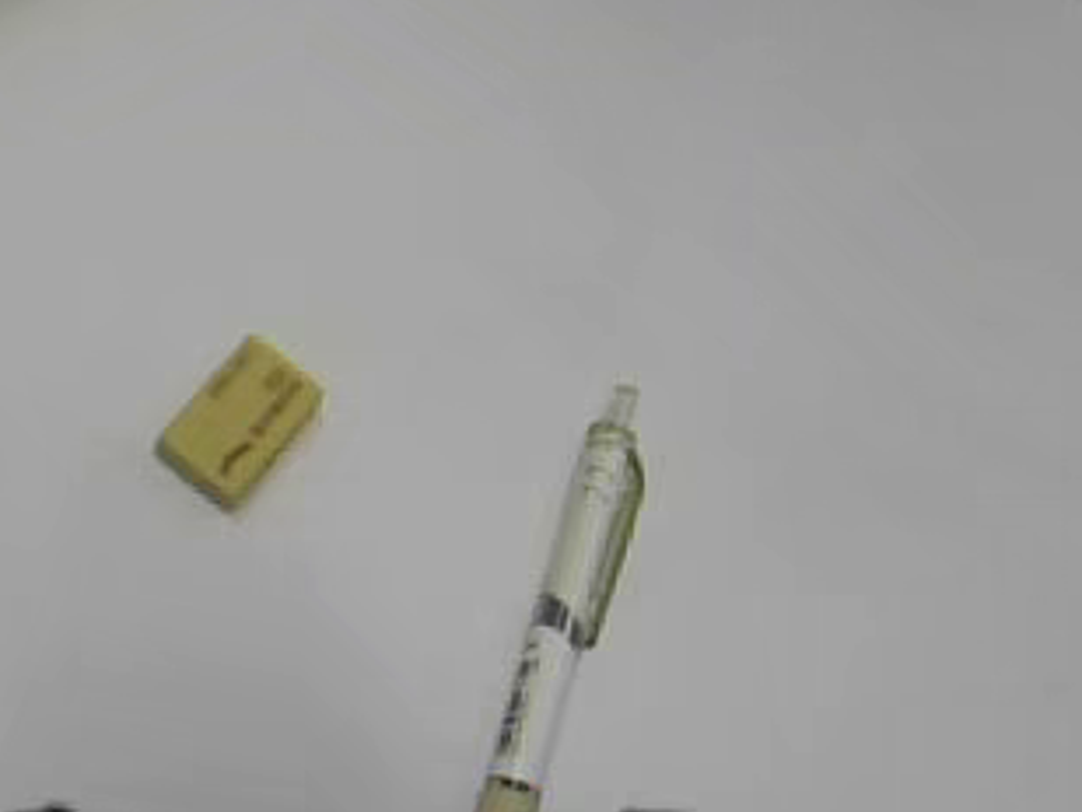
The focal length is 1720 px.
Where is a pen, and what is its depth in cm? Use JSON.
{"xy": [611, 484], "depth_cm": 37.1}
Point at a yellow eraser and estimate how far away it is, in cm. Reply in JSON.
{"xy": [253, 407], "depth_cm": 36.2}
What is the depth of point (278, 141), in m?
0.398
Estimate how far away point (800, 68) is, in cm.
42.7
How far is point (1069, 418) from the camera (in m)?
0.404
